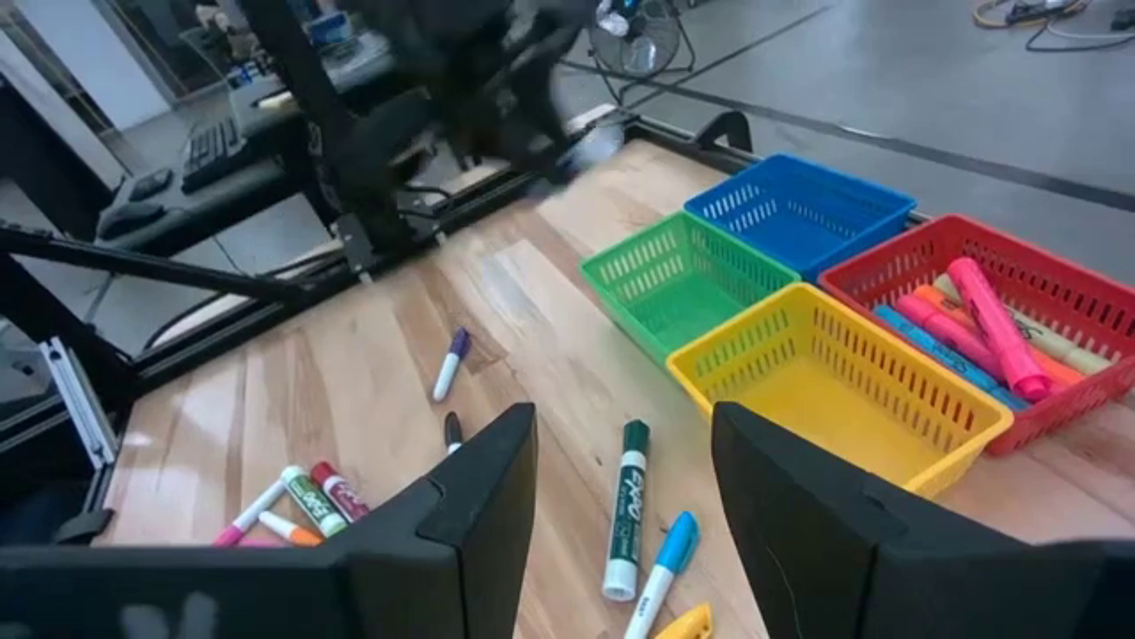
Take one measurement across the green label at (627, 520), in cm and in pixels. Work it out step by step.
Real span: about 5.9 cm
Endpoints: (623, 558), (634, 466)
Apparent span = sqrt((634 - 623)^2 + (558 - 466)^2) = 93 px
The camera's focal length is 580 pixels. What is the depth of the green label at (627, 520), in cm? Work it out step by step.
Depth = focal length * real span / apparent span = 580 * 5.9 / 93 = 36.8 cm
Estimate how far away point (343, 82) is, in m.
1.129
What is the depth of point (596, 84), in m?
3.765
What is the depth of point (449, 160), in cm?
37.6
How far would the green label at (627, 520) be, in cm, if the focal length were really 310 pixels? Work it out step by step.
Depth = focal length * real span / apparent span = 310 * 5.9 / 93 = 19.7 cm
